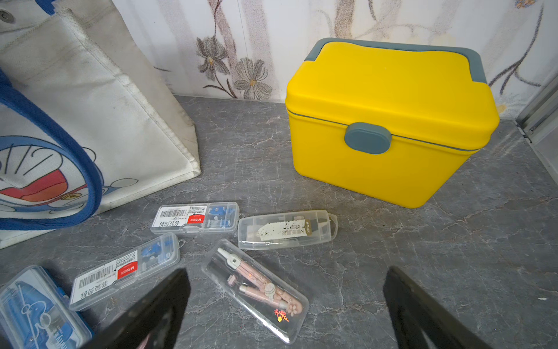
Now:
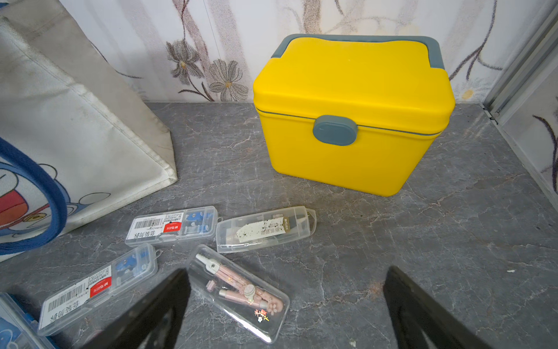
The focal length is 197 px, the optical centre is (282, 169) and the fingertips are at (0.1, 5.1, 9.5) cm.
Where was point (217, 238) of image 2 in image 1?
[238, 234]
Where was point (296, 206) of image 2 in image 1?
[318, 210]
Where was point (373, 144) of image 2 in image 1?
[407, 155]
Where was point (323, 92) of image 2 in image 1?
[358, 99]
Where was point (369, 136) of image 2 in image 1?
[403, 147]
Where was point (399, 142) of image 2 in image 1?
[434, 156]
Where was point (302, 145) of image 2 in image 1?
[331, 150]
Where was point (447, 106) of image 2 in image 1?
[490, 123]
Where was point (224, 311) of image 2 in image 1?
[244, 307]
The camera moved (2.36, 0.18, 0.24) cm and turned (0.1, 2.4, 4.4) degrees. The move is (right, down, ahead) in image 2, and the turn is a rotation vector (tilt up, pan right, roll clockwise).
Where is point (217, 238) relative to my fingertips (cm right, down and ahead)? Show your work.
Same point in image 1: (238, 234)
Lens distortion: small
With the camera's turn undone = (238, 234) rotated by (-0.1, -2.4, -4.4) degrees = (234, 239)
Parallax in x = 234 - 217 = 17 px
Pixels from centre = 234 - 282 = -48 px
Depth = (focal length × move right - pixels from centre × move ahead) / parallax = (197 × 2.36 - (-48) × 0.24) / 17 = (464.92 - (-11.52)) / 17 = 476.44 / 17 = 28.0 cm
Right of the camera ≈ -9.3 cm
Down from the camera ≈ 9.2 cm
Offset = (right, down, depth) - fingertips = (-9.3, 9.2, 28.0) - (0.1, 5.1, 9.5) = (-9.4, 4.1, 18.5) cm
Is that point where the fingertips would close? no
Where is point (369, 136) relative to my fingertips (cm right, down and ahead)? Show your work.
Same point in image 1: (403, 147)
Lens distortion: small
With the camera's turn undone = (403, 147) rotated by (-0.1, -2.4, -4.4) degrees = (390, 139)
Parallax in x = 390 - 369 = 21 px
Pixels from centre = 390 - 282 = 108 px
Depth = (focal length × move right - pixels from centre × move ahead) / parallax = (197 × 2.36 - 108 × 0.24) / 21 = (464.92 - 25.92) / 21 = 439 / 21 = 20.9 cm
Right of the camera ≈ 9.2 cm
Down from the camera ≈ -3.2 cm
Offset = (right, down, depth) - fingertips = (9.2, -3.2, 20.9) - (0.1, 5.1, 9.5) = (9.1, -8.3, 11.4) cm
Is that point where the fingertips would close? no
